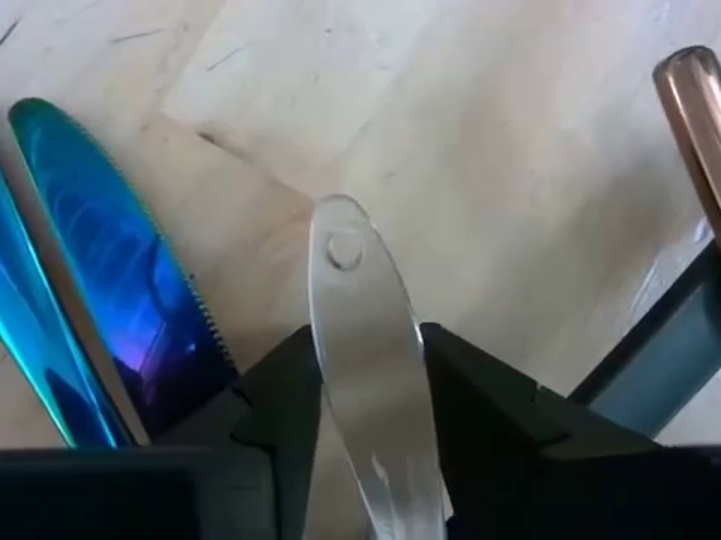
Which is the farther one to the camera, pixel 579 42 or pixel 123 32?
pixel 579 42

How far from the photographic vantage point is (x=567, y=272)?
0.410 feet

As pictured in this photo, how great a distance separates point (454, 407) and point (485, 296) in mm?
42

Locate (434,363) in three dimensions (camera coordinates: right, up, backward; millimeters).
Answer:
(14, -17, -92)

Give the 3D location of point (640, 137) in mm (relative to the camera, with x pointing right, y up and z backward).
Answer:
(74, 35, -133)

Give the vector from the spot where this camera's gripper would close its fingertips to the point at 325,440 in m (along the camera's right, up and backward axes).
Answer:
(-0.012, -0.020, 0.002)

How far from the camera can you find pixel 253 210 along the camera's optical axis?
0.352 ft

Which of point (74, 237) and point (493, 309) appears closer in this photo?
point (74, 237)

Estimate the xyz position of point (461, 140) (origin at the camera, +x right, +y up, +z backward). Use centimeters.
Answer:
(2.5, 3.2, -12.0)

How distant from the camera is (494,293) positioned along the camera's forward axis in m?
0.12

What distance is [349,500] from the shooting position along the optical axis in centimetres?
10.8

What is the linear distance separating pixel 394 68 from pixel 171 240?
0.07 metres

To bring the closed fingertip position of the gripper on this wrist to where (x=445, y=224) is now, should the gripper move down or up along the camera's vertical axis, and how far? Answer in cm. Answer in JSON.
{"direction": "up", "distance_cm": 2.9}

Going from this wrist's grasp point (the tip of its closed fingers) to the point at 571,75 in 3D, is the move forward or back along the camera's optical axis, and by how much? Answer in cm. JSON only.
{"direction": "forward", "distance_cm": 1.9}

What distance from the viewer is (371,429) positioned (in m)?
0.10

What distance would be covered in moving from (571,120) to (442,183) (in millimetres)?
40

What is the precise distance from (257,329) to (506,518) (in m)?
0.06

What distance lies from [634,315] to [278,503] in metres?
0.10

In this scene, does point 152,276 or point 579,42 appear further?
point 579,42

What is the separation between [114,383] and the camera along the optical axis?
9.6 cm

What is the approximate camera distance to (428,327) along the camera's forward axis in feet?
0.34

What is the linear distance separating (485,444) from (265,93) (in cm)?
8.5

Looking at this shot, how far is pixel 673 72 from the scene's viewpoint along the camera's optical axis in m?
0.10

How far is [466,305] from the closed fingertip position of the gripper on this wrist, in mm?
24

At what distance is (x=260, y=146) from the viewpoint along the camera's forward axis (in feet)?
0.36
